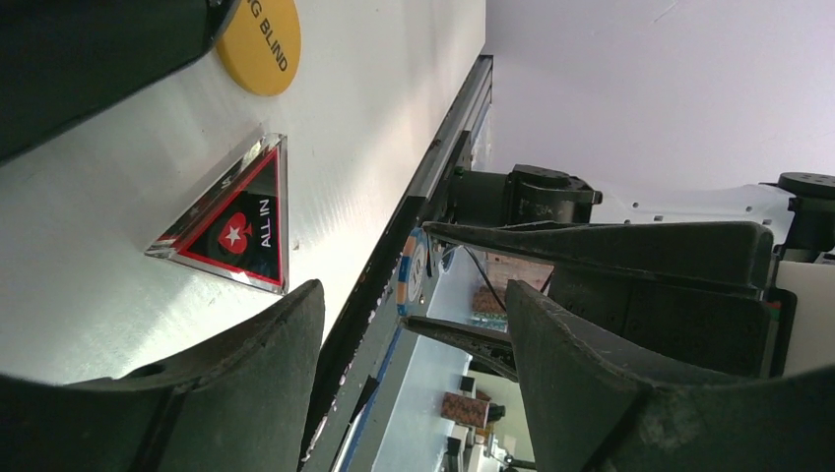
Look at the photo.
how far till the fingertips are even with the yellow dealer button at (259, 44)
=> 7.3 cm ahead.
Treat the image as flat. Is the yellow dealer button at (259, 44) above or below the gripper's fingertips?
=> In the image, the yellow dealer button at (259, 44) is above the gripper's fingertips.
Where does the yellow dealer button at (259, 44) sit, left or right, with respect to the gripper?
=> That's left.
